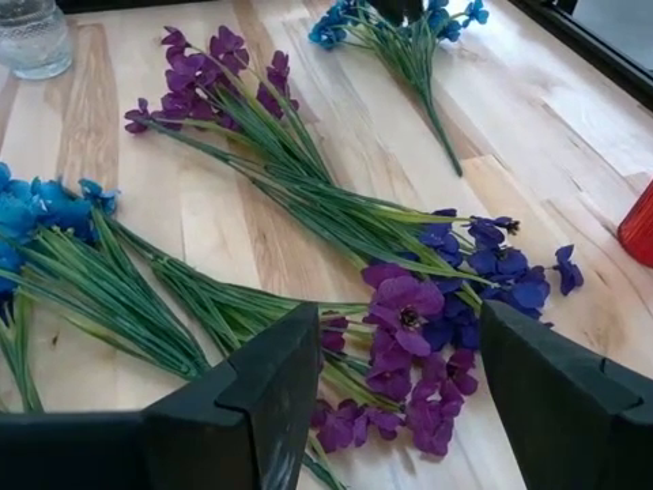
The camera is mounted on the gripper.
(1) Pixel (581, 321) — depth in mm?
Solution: around 261 millimetres
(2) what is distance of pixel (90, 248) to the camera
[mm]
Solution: around 277 millimetres
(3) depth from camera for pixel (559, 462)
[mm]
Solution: around 67 millimetres
